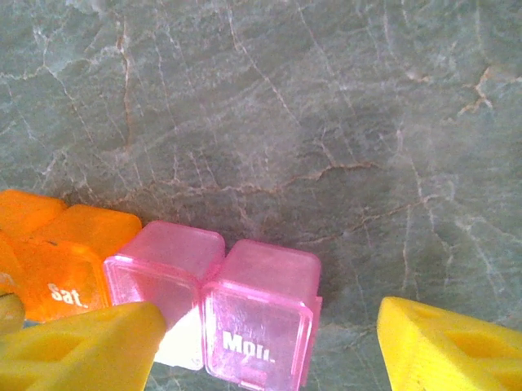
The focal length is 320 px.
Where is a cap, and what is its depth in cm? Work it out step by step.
Pixel: (262, 303)
Endpoints: (203, 305), (316, 328)
Size in the image = √((316 − 203)² + (328 − 305)²) = 115 px
Physical size ≈ 3.0 cm
Depth = focal length × physical size ÷ size in the image = 320 × 3.0 ÷ 115 = 8.3 cm
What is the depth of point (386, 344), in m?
0.088
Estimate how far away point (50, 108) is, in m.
0.115
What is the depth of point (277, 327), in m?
0.080
